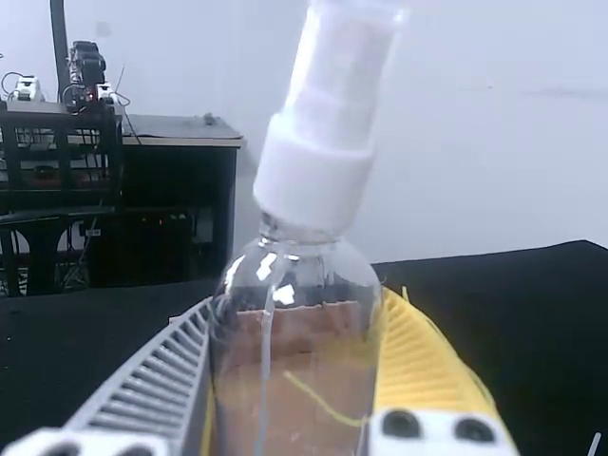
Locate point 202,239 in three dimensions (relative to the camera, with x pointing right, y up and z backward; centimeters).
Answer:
(-40.2, -7.7, -193.4)

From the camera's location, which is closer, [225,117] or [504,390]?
[504,390]

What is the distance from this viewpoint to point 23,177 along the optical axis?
1.176 meters

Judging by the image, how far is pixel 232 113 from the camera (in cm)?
197.3

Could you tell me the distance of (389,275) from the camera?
20.52 inches

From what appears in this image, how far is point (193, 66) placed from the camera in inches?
75.42

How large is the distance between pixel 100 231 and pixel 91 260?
0.129m

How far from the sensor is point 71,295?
0.421 m

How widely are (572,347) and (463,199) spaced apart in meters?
0.551

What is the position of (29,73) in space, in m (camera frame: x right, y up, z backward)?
(-1.014, 0.575, -1.674)

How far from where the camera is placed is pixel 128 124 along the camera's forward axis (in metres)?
1.807

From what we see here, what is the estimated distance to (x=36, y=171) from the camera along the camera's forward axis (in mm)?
1230

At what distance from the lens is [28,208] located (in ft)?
3.653

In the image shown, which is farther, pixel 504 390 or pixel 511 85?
pixel 511 85

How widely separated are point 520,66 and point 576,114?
144mm

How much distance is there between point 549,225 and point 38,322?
77.0 centimetres

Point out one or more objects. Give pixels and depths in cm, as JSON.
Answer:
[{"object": "bottle", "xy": [294, 370], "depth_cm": 9.8}]

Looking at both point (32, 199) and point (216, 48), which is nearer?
point (32, 199)
